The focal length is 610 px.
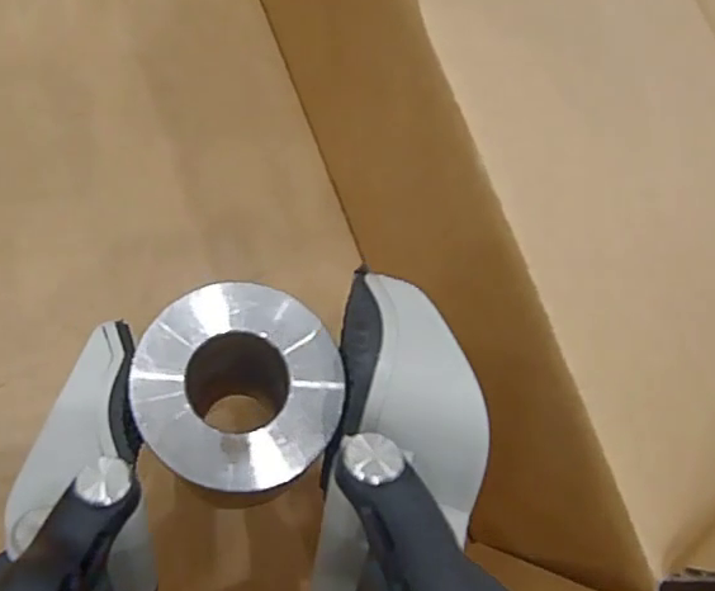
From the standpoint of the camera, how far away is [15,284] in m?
0.16

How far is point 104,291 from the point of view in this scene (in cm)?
16.8

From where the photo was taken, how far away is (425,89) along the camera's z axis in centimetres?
14.0

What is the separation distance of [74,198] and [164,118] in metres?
0.04

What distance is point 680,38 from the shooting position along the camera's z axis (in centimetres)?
23.9

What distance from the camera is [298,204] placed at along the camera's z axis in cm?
18.9

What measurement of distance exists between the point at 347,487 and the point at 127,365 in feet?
0.15

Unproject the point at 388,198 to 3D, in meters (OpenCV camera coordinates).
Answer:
(0.007, -0.026, 0.167)

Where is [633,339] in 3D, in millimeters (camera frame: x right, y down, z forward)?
(58, 9, 137)

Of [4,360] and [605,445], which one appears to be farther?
[4,360]

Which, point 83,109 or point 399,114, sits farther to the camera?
point 83,109

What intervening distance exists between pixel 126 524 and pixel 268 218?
0.12 meters

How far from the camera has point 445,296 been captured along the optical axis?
0.15 metres

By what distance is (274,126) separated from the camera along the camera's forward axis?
19.2cm

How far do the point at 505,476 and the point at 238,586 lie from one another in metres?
0.08

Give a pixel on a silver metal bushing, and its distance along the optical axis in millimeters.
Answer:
[287,428], 103 millimeters

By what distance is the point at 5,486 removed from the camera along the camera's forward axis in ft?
0.49

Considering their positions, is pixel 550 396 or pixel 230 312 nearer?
pixel 230 312
